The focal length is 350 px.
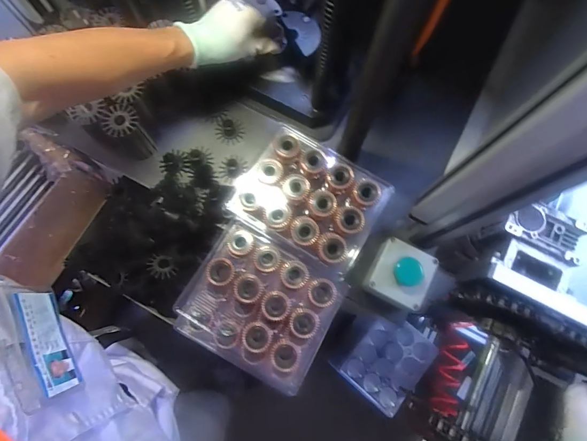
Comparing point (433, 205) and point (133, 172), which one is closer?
point (433, 205)

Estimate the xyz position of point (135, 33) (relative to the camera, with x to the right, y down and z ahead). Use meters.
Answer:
(-0.186, -0.219, 0.414)

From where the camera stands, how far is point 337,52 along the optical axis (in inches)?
22.21

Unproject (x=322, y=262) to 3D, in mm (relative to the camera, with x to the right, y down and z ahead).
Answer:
(39, 57, 482)

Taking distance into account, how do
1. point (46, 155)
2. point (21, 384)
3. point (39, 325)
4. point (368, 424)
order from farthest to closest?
point (368, 424) → point (46, 155) → point (39, 325) → point (21, 384)

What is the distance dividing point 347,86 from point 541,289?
0.427 meters

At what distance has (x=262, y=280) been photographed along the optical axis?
0.489m

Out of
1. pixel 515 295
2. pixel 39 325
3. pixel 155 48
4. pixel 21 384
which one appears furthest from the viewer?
pixel 515 295

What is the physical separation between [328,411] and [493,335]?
101.6 centimetres

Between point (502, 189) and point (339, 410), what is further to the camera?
point (339, 410)

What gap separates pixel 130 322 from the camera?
973 millimetres

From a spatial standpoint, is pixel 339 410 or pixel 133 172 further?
pixel 339 410

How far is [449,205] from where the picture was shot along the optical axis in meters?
0.405

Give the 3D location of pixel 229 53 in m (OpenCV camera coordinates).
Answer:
(-0.090, -0.235, 0.496)

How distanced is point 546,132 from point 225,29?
412mm

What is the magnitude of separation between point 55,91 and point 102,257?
28.7 cm

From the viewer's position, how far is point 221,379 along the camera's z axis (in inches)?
40.49

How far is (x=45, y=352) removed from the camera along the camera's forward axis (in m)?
0.294

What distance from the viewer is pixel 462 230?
0.439 m

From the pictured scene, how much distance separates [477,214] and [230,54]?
0.386 m

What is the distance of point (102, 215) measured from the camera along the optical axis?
580 millimetres

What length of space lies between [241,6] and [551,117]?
406mm

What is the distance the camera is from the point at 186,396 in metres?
0.746
